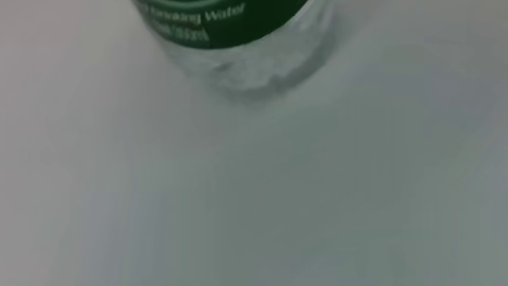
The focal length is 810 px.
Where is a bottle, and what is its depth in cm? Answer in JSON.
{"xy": [235, 6], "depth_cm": 21.7}
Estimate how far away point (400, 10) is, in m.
0.261
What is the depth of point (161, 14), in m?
0.221
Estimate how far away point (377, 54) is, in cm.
25.6
